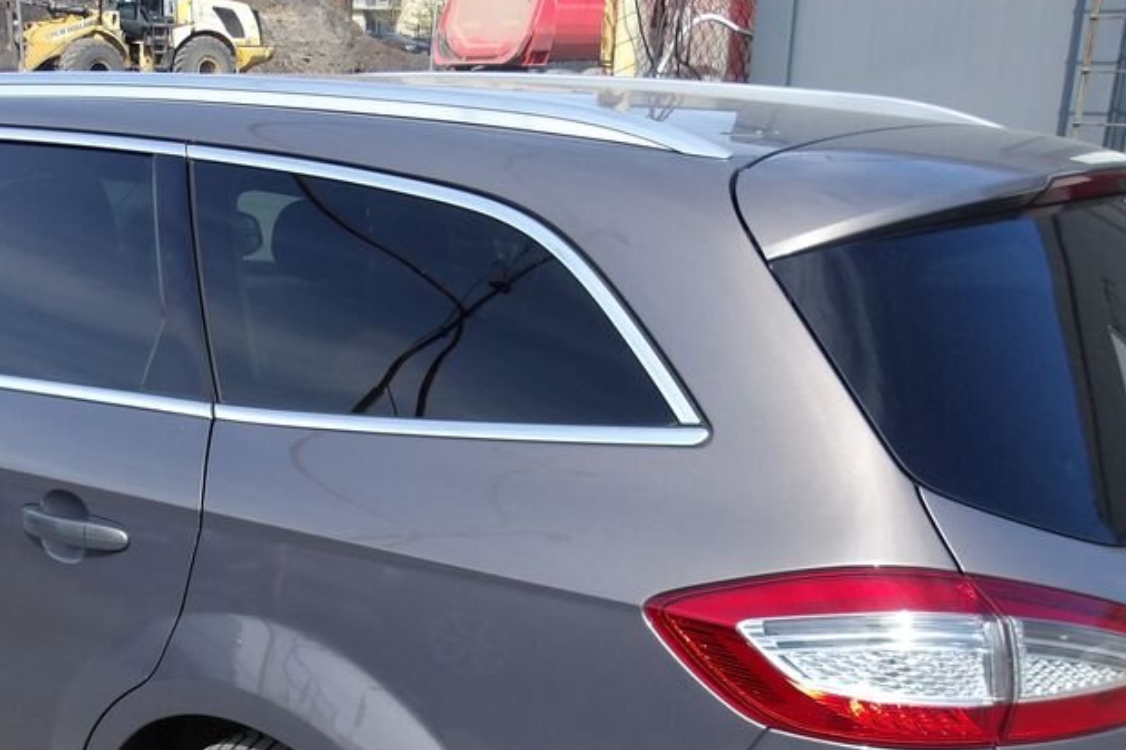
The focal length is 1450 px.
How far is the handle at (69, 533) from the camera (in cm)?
208.6
